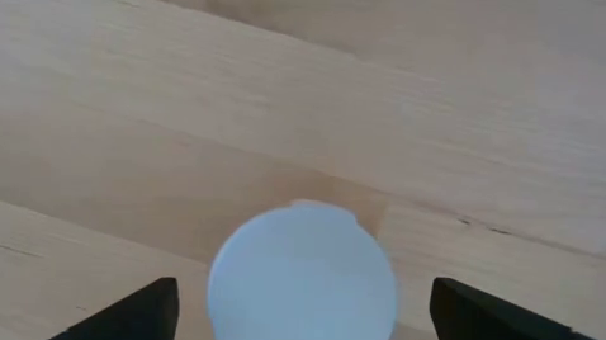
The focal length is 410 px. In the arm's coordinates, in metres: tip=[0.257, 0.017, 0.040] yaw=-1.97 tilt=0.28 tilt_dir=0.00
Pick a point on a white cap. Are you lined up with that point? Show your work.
White cap: pixel (301, 296)
Where the gripper would land: (311, 289)
Gap right in the picture: about -0.002 m
Gap up in the picture: about 0.001 m
Picture right, in the arm's axes = (cos(yaw), sin(yaw)) = (cos(-1.97), sin(-1.97)) = (-0.389, -0.921)
Picture up, in the arm's axes = (-sin(yaw), cos(yaw)) = (0.921, -0.389)
Move = gap right * picture right + gap up * picture up = -0.002 * (-0.389, -0.921) + 0.001 * (0.921, -0.389) = (0.002, 0.001) m
Target = tip + move = (0.257, 0.017) + (0.002, 0.001) = (0.259, 0.018) m
Length of the move = sqrt(0.002^2 + 0.001^2) = 0.002 m
Lined up (within 0.02 m)? 0.002 < 0.02, so yes
